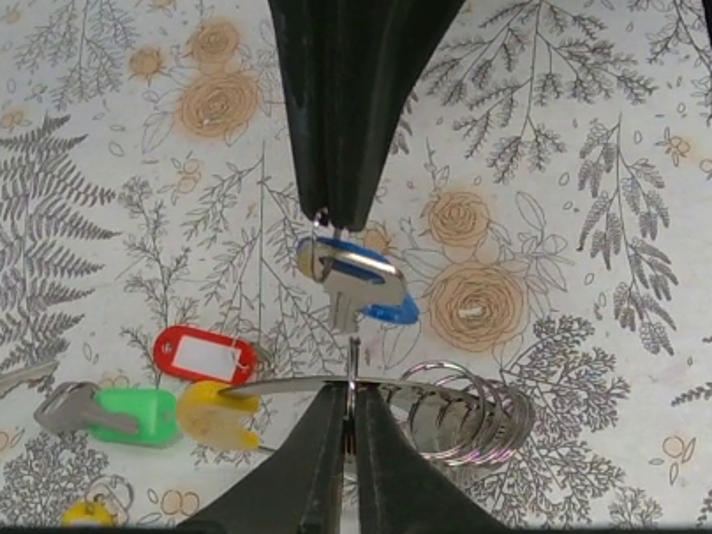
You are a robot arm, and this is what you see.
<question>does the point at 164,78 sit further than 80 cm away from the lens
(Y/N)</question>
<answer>N</answer>
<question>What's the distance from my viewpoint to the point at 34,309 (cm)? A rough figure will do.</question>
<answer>32 cm</answer>
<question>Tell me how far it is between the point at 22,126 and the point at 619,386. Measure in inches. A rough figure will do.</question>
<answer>13 in</answer>
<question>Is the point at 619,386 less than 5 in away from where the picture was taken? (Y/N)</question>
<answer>N</answer>
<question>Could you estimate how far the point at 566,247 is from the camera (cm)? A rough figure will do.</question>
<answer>28 cm</answer>
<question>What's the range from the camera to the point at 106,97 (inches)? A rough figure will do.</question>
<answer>15 in</answer>
